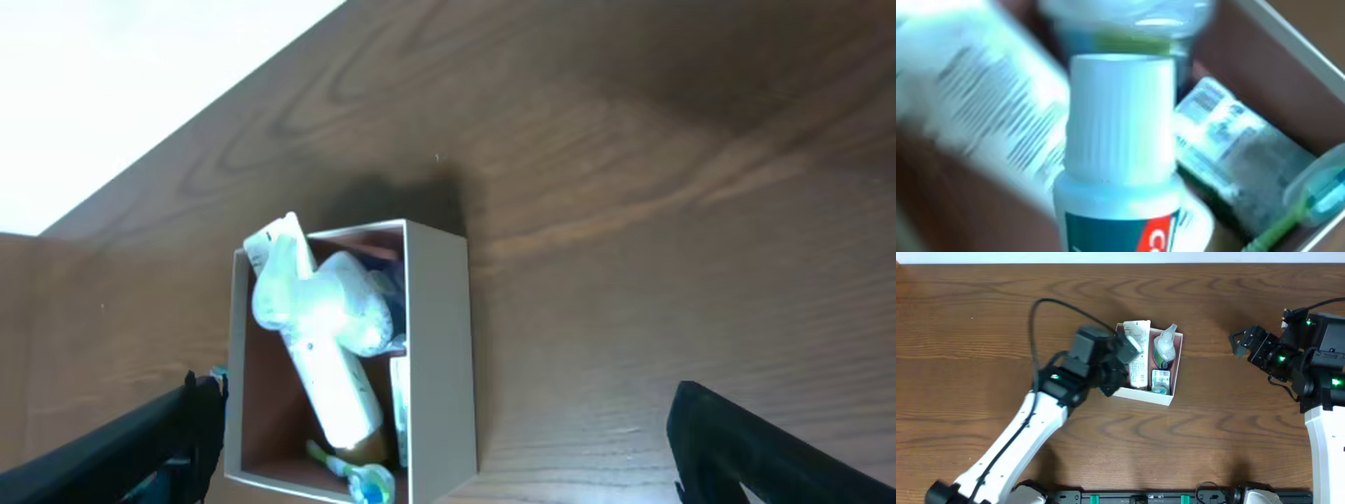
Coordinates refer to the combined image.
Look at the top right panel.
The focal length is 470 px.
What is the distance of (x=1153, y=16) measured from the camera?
0.21 meters

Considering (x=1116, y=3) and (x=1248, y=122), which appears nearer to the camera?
(x=1116, y=3)

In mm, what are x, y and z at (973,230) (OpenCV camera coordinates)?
(-89, 64, 277)

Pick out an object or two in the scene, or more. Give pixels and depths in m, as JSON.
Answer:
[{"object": "toothpaste tube", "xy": [1115, 217], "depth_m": 0.062}]

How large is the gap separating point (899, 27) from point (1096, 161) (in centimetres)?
18.9

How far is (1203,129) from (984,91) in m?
0.12

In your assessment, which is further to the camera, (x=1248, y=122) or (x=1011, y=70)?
(x=1248, y=122)

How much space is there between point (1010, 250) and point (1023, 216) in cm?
2.2

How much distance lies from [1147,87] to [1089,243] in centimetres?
2.3

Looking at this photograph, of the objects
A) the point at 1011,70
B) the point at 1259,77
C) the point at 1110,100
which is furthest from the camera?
the point at 1259,77

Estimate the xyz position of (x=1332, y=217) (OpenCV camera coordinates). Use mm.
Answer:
(88, 38, 195)

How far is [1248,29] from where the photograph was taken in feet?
0.78

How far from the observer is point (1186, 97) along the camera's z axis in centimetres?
27.4

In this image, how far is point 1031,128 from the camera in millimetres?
215

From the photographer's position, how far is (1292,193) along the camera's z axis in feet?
0.67

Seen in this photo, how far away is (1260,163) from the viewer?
259mm

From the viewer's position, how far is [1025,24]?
0.875 ft

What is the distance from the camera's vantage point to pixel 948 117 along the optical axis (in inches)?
8.38
